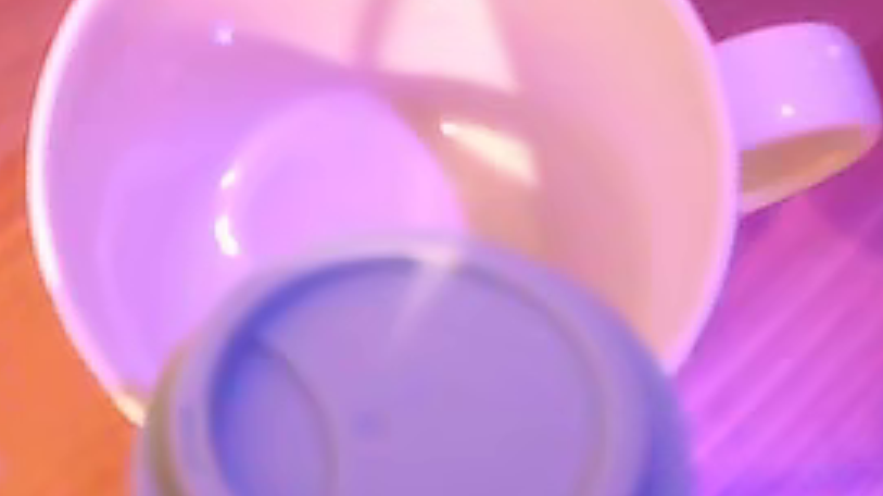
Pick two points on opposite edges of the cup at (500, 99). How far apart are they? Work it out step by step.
Real size ≈ 10.0 cm
Endpoints: (31, 145), (862, 65)
Apparent size = √((862 − 31)² + (145 − 65)²) = 835 px
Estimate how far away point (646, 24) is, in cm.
17.3
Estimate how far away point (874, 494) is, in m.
0.231
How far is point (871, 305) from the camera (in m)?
0.240
